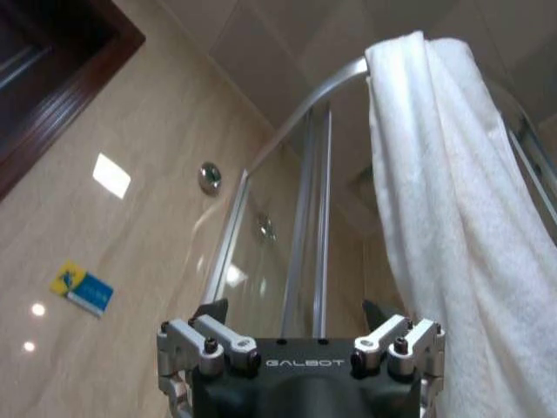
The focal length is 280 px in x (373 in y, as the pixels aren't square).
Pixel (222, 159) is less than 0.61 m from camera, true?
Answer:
Nope.
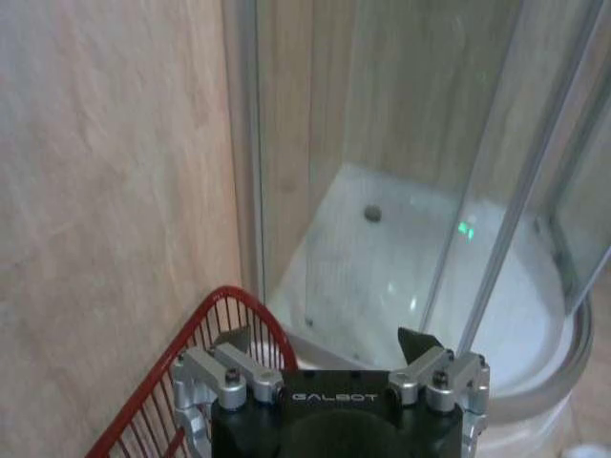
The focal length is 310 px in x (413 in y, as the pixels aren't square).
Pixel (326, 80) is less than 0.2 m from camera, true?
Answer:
Nope.
